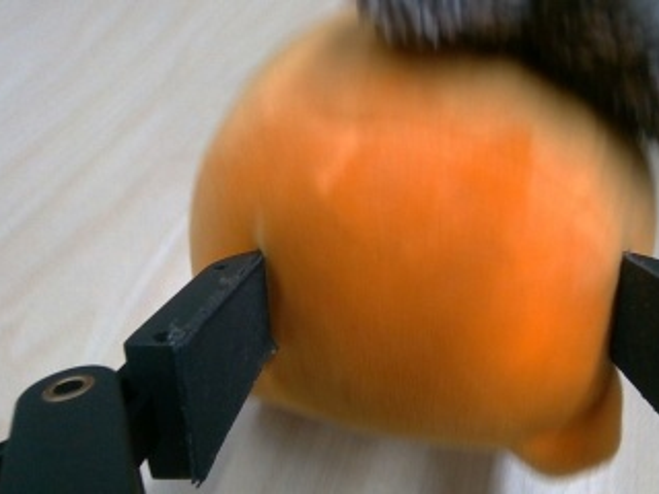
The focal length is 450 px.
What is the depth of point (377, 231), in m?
0.076
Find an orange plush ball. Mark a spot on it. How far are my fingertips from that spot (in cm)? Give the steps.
Where the fingertips would meet: at (435, 276), depth ≈ 11.4 cm
Orange plush ball: at (425, 237), depth ≈ 7.4 cm
Forward = object depth - fingertip depth = 7.4 - 11.4 = -4.0 cm
Right of the fingertips ≈ -0.5 cm
Down from the fingertips ≈ -0.9 cm
Total distance = sqrt(forward^2 + right^2 + down^2) = sqrt((-4.0)^2 + (-0.5)^2 + (-0.9)^2) = 4.1 cm
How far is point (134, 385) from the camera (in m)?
0.061
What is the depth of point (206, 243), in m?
0.097
